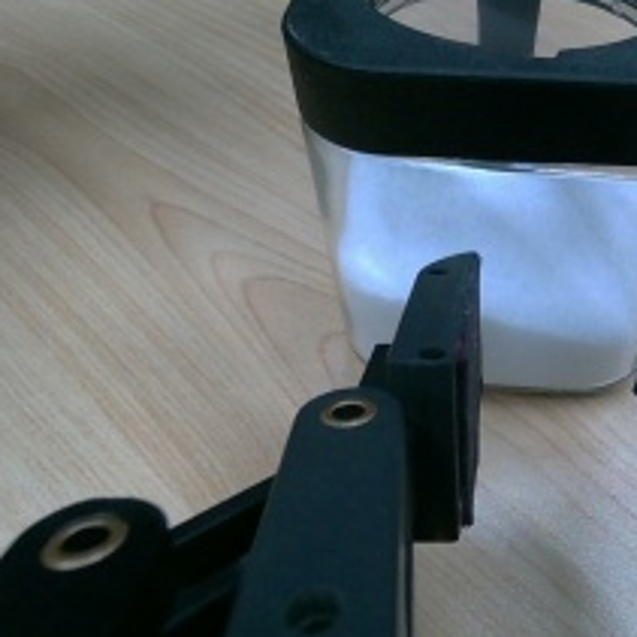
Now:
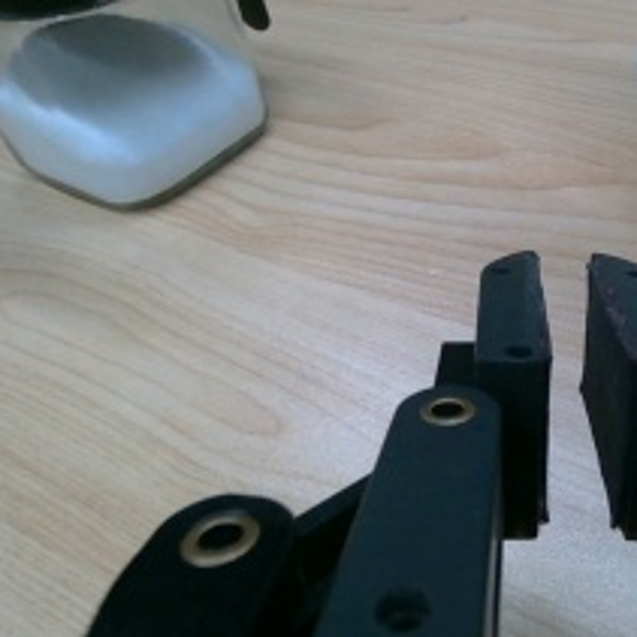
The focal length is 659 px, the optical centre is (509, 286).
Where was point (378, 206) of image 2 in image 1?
out of view
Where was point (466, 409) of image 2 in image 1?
on the gripper
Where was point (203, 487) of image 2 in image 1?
out of view
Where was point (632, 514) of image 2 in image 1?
on the gripper
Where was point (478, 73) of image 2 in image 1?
out of view
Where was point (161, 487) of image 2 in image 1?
out of view
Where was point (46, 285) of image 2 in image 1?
hidden
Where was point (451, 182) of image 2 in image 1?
out of view
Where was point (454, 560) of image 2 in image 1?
on the gripper
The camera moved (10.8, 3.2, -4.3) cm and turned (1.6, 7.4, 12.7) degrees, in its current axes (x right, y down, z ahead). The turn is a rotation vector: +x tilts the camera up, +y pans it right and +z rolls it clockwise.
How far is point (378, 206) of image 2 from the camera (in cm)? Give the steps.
In image 1: out of view, so can't triangulate
Depth ≈ 21.7 cm
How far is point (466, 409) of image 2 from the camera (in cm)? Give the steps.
In image 1: it moves with the camera, so can't triangulate
Depth ≈ 7.3 cm
